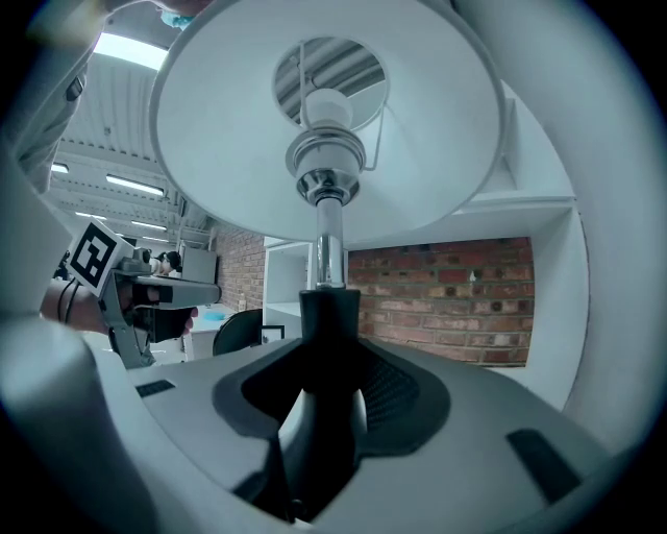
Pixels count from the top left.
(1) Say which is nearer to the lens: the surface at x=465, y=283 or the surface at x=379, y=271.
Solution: The surface at x=465, y=283 is nearer the lens.
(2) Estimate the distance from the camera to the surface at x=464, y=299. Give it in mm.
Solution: 461 millimeters.
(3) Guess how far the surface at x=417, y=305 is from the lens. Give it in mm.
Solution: The depth is 560 millimeters.
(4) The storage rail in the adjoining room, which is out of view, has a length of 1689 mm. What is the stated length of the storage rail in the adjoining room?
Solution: The storage rail is 1689 mm long.
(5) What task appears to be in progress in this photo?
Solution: Gripping or handling a lamp
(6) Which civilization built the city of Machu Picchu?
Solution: Machu Picchu was built by the Inca civilization.
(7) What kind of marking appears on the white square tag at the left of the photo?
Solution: A black-and-white fiducial marker pattern
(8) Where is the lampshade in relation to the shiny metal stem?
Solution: The lampshade is above the metal stem, surrounding its upper end.
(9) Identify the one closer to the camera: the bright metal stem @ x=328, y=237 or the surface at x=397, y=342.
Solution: The nearer one is the bright metal stem @ x=328, y=237.
